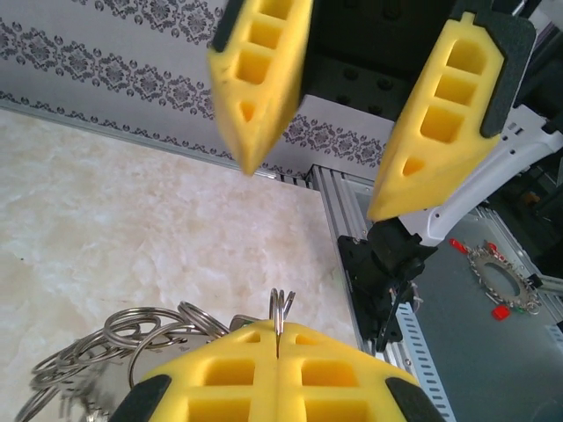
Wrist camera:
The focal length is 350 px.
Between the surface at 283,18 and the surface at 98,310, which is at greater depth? The surface at 98,310 is more distant.
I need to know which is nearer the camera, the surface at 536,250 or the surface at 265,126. The surface at 265,126 sits closer.
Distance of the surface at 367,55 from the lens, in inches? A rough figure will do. Estimated at 6 inches.
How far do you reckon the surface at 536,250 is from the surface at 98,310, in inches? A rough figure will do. My estimate is 125 inches.
